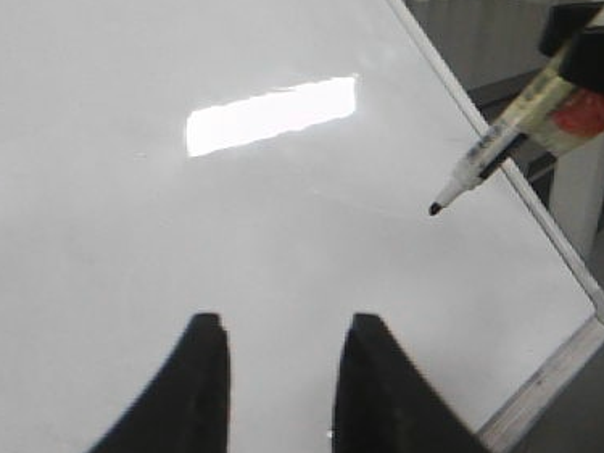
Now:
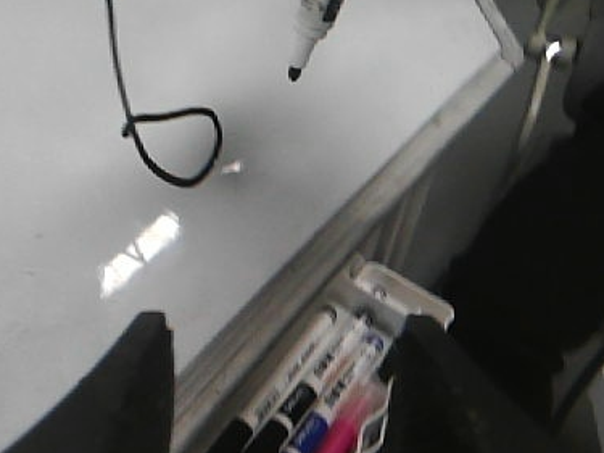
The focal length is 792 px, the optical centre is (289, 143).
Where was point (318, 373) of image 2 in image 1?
out of view
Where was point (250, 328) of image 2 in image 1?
out of view
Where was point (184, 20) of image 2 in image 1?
[304, 283]
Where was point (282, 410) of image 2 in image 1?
out of view
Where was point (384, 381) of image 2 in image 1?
out of view
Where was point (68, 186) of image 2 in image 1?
hidden
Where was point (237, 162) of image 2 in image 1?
hidden
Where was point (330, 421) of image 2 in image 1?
out of view
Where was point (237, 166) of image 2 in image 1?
hidden
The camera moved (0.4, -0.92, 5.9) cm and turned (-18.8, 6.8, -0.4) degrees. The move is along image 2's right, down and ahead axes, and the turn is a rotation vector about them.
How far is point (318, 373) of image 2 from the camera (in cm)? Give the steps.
Match in image 1: out of view, so can't triangulate
Depth by eye ≈ 48.9 cm
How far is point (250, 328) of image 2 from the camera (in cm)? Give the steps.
Match in image 1: out of view, so can't triangulate
Depth by eye ≈ 30.6 cm
